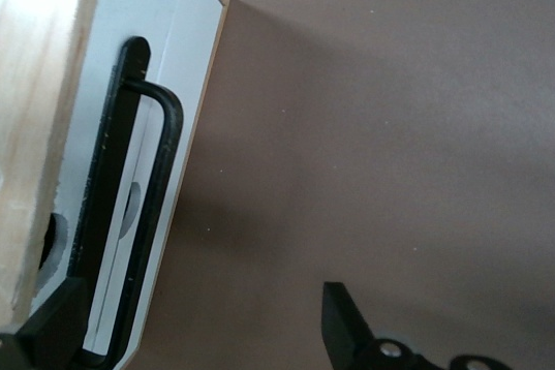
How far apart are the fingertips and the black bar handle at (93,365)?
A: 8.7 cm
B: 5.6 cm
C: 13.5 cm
A
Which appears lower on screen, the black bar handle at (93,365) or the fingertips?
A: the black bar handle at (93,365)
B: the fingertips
A
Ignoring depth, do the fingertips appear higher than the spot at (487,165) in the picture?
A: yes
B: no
B
